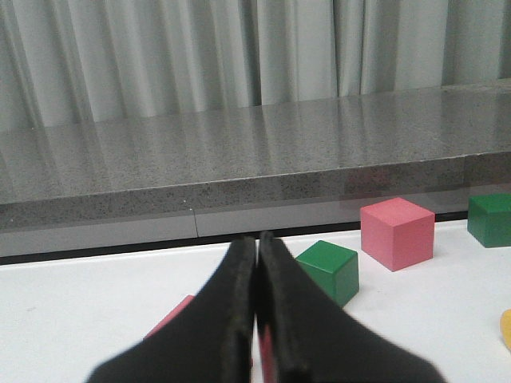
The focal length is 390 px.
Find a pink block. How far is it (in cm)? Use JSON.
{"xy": [396, 227], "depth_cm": 44.8}
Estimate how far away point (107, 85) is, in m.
1.154
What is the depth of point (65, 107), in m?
1.171
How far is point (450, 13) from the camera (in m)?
1.097
